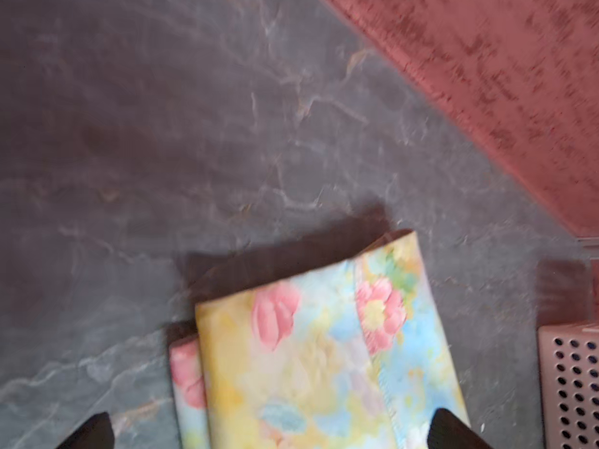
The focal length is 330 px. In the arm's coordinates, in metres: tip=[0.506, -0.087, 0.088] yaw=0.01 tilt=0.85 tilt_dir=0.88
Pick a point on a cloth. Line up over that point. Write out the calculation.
Cloth: at (323, 357)
Spot straight below the gripper: (185, 380)
Error right in the image ≈ 0.076 m
Error up in the image ≈ 0.002 m
Image right, in the arm's axes = (cos(yaw), sin(yaw)) = (cos(0.01), sin(0.01)) = (1.000, 0.010)
Image up, in the arm's axes = (-sin(yaw), cos(yaw)) = (-0.010, 1.000)
Move = error right × image right + error up × image up = 0.076 × (1.000, 0.010) + 0.002 × (-0.010, 1.000) = (0.076, 0.003) m
New position = tip + move = (0.506, -0.087) + (0.076, 0.003) = (0.582, -0.084) m
Length of the move = √(0.076² + 0.003²) = 0.076 m
Already lined up (within 0.02 m)? 0.076 ≥ 0.02, so no
